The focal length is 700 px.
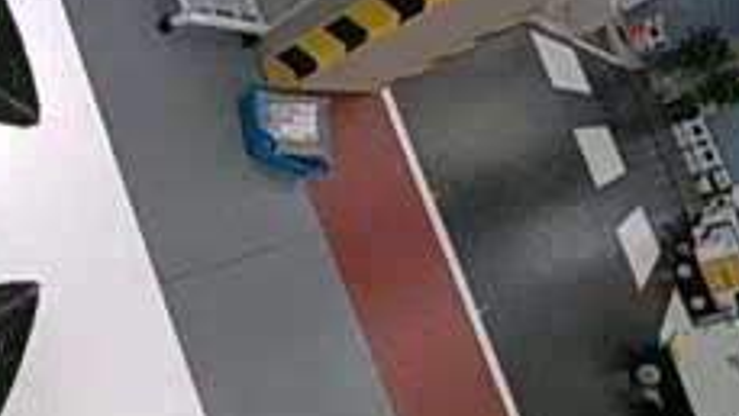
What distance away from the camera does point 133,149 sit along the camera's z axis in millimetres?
1550

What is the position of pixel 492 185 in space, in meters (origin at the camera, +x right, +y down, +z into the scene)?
(0.630, -0.120, 3.804)

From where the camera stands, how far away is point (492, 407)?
9.027 ft

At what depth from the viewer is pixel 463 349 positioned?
2.715 metres

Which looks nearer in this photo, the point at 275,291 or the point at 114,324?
the point at 114,324

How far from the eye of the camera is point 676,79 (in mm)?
13720

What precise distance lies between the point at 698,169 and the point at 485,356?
12.484 meters

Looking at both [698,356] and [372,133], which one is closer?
[372,133]

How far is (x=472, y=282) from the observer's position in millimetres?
3050

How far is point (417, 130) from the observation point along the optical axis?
315.6cm

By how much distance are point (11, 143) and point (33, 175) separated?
0.020m

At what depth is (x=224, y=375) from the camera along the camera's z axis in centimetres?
153.9

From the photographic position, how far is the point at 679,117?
13900 millimetres

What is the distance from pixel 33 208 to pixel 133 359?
0.095 meters

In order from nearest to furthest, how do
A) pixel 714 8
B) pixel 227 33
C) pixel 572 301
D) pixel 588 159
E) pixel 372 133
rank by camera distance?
1. pixel 227 33
2. pixel 372 133
3. pixel 572 301
4. pixel 588 159
5. pixel 714 8

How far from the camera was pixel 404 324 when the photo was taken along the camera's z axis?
238.8 centimetres

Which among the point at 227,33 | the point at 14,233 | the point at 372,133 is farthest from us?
the point at 372,133

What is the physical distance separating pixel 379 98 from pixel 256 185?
43.76 inches

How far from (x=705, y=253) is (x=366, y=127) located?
642.5 cm

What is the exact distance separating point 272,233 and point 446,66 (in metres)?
2.281

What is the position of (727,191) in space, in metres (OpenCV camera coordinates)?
(6.563, -0.304, 13.827)

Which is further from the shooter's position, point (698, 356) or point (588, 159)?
point (588, 159)

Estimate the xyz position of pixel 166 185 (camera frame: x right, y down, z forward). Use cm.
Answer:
(-48.0, -5.3, 160.0)
